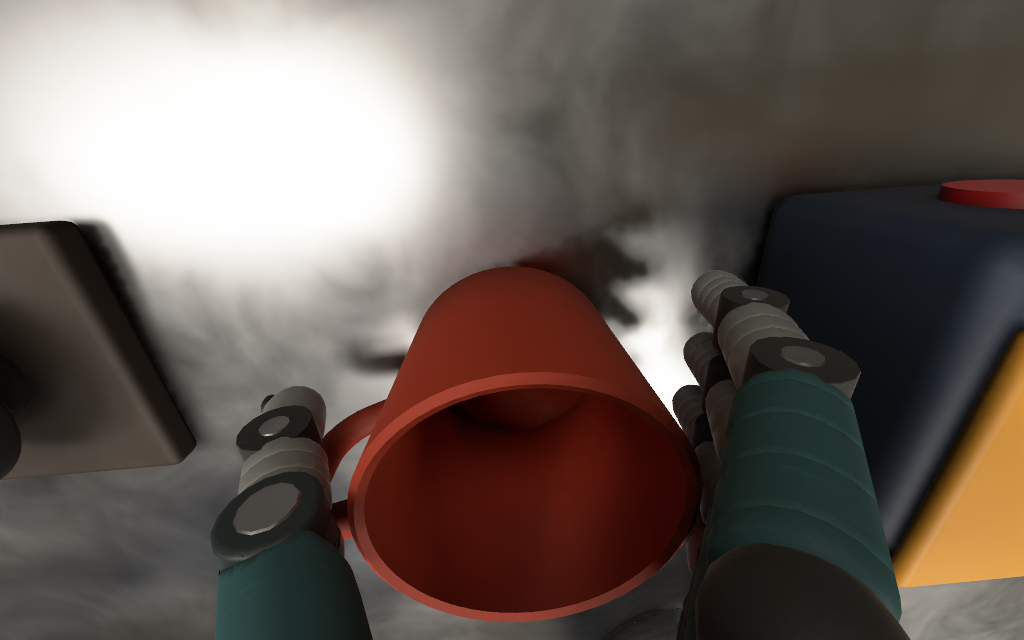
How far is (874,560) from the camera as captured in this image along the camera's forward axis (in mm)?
40

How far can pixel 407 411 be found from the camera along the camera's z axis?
3.19 inches

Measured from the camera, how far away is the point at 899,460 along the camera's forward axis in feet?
0.355

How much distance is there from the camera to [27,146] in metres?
0.130

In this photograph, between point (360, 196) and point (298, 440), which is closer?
point (298, 440)

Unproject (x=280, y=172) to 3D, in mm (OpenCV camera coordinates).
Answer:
(-84, -53, 138)

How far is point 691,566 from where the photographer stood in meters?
0.114

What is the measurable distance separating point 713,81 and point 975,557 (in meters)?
0.169

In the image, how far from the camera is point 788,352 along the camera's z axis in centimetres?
7.5

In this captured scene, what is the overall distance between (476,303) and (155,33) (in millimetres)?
131

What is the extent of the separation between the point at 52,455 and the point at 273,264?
0.135 m

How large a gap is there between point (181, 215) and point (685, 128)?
0.189 m

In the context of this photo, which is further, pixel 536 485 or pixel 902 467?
pixel 536 485

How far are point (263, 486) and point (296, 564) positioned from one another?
0.088 ft

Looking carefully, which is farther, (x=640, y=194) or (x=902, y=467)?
(x=640, y=194)

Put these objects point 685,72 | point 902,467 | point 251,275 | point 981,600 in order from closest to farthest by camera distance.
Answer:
1. point 902,467
2. point 685,72
3. point 251,275
4. point 981,600

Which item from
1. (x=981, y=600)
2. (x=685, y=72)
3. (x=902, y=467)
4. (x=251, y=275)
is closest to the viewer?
(x=902, y=467)

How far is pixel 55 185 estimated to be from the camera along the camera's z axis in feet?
0.444

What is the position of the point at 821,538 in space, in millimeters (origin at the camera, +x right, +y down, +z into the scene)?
(34, 24, 41)

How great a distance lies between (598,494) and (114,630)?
0.339m

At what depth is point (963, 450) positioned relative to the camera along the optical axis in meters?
0.098

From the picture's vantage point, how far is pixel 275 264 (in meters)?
0.152

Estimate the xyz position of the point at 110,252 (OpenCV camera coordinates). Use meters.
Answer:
(-0.155, -0.026, 0.146)
